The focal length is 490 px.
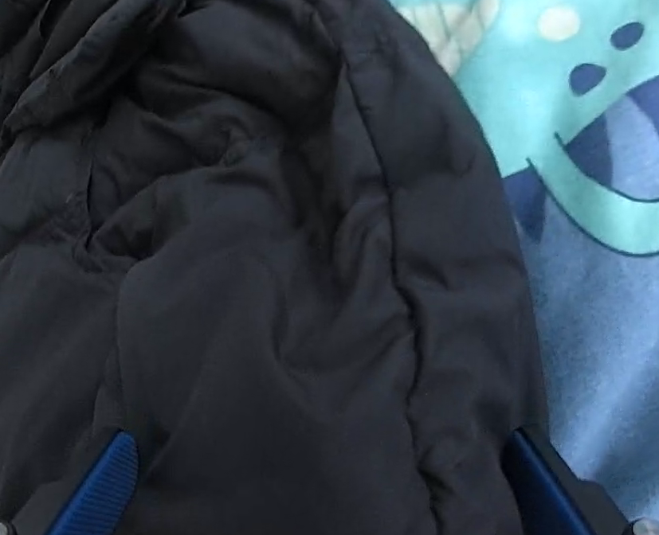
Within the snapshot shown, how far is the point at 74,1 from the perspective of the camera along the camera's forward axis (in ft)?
0.862

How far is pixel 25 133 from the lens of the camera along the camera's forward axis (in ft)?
0.846

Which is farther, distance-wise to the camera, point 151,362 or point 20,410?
point 20,410

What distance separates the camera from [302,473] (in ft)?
0.297

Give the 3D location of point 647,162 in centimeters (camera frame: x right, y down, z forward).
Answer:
(8.9, -3.1, 11.5)

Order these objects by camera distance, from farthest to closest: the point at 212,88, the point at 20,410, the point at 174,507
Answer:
the point at 212,88 > the point at 20,410 > the point at 174,507

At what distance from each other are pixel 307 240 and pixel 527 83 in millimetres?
89

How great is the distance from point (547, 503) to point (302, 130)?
123mm

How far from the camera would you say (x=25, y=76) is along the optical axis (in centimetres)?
29.1

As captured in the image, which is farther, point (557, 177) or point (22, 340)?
point (22, 340)

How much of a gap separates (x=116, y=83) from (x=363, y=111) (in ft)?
0.513

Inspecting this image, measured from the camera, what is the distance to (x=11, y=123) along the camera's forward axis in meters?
0.267

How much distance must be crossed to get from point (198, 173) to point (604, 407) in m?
0.144

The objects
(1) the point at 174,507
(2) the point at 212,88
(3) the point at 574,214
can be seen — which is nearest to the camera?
(1) the point at 174,507

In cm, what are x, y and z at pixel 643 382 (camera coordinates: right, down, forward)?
(8.1, 2.8, 10.5)

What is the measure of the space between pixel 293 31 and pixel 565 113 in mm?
94

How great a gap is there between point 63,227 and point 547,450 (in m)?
0.200

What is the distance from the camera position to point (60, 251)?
0.185 meters

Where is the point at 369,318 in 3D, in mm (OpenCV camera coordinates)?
(8, 10, 102)

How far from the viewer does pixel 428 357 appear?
9.5cm

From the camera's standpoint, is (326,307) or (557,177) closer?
(326,307)

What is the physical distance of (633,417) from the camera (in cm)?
10.5

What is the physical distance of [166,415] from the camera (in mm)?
110
